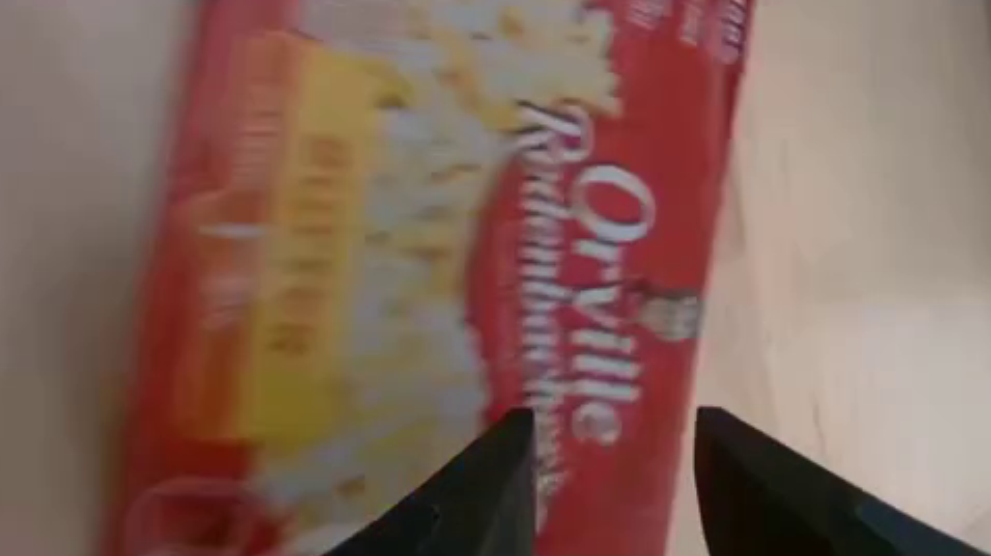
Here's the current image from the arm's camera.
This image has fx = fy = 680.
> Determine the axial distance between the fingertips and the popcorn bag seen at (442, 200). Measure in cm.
1.7
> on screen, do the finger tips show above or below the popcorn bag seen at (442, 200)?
below
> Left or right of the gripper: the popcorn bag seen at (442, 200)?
left
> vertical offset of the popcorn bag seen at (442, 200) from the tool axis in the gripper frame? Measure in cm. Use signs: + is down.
-3.4
